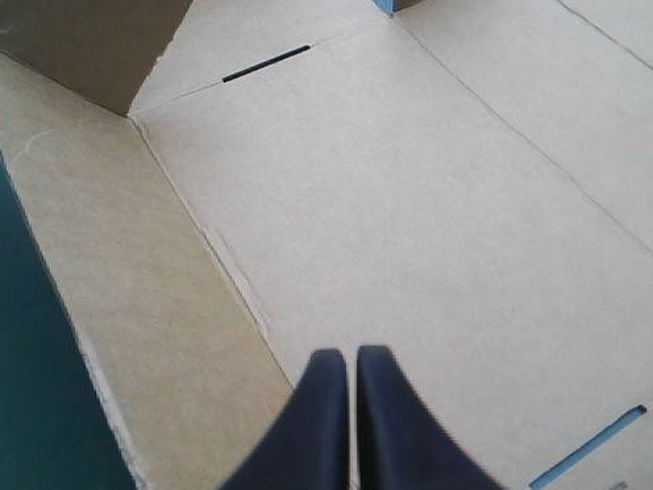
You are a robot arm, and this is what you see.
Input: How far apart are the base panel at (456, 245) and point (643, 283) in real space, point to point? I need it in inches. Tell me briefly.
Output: It comes to 3.4 inches.
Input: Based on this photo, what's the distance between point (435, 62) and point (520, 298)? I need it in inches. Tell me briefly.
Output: About 6.8 inches.
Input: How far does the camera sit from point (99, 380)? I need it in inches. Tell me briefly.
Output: I'd say 7.7 inches.
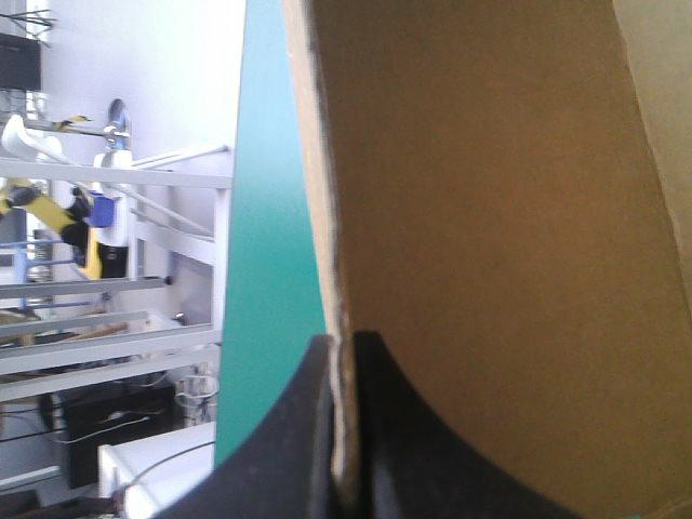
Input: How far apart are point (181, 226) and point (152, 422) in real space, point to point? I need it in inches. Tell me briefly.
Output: It comes to 42.6 inches.
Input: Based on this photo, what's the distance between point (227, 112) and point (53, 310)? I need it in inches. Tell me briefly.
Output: About 76.7 inches.
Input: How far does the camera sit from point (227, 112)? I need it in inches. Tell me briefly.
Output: I'd say 108.5 inches.
